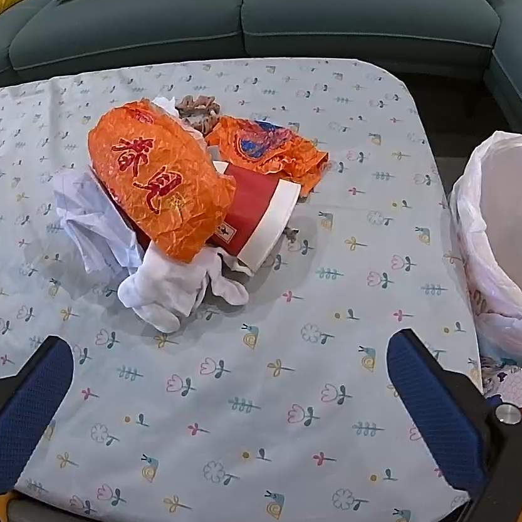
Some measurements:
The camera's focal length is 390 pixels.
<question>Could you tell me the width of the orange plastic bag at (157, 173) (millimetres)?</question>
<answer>around 80 mm</answer>
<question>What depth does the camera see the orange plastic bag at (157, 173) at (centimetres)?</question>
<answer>around 29.7 cm</answer>
